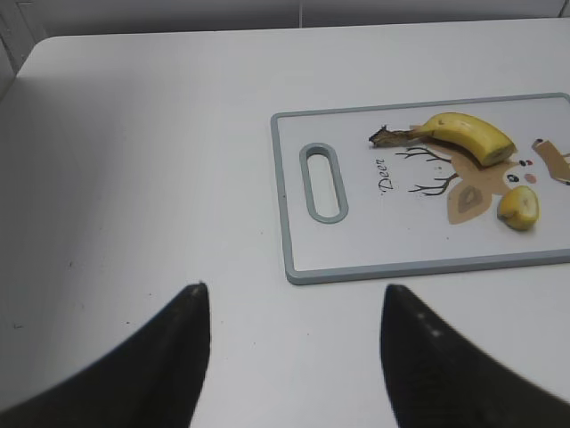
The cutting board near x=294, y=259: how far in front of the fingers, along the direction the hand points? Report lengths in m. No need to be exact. Around 0.25m.
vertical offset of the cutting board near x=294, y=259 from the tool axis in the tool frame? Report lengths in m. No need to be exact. Down 0.11m.
